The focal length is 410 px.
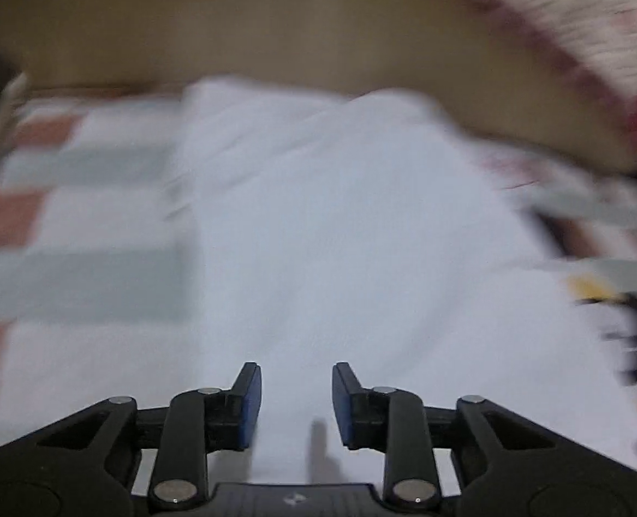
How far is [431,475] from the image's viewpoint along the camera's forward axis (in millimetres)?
65

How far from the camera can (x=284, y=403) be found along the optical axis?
0.694ft

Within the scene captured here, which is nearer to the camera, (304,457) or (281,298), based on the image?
(304,457)

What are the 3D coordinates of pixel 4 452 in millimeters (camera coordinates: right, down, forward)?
(-61, 38, 56)

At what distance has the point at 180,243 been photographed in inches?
10.93

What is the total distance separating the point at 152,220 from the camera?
287 mm

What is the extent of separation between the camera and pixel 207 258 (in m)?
0.27

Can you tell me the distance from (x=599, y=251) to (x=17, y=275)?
598mm

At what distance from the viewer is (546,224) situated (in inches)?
16.83

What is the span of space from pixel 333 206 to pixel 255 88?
0.712 feet

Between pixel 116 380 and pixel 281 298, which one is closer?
pixel 116 380

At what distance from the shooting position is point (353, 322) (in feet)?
0.83

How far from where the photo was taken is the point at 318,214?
0.32 m

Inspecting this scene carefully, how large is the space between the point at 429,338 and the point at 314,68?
1.141 ft

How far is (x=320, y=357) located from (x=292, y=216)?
0.398ft

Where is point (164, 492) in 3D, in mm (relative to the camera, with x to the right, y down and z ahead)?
(-26, 40, 58)

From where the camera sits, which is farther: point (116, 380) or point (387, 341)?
point (387, 341)

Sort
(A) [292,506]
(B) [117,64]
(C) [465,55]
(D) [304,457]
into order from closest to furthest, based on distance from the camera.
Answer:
(A) [292,506] < (D) [304,457] < (B) [117,64] < (C) [465,55]

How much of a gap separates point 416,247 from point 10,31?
0.50 metres

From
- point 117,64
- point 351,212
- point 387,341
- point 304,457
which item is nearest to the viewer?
point 304,457

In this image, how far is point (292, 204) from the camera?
0.33 m

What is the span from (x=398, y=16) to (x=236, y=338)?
40.5 cm

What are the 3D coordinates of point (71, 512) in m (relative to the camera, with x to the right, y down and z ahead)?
(-0.039, 0.040, 0.047)
